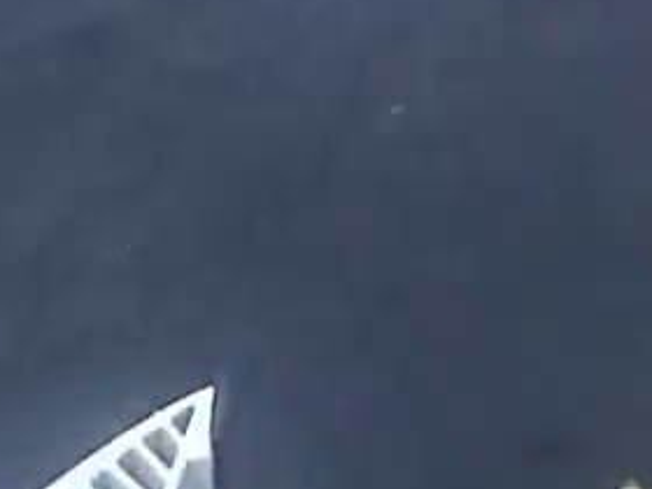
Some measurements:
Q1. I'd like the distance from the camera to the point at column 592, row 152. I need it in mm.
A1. roughly 272 millimeters

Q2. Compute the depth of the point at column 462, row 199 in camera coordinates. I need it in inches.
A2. roughly 9.9 inches

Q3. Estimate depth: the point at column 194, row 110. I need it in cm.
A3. roughly 24.9 centimeters

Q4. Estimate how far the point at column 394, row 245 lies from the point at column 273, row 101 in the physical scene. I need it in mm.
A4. roughly 48 millimeters

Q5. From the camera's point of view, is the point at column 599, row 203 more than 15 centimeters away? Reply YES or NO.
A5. YES

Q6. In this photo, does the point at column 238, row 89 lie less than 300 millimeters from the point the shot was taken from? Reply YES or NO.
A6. YES

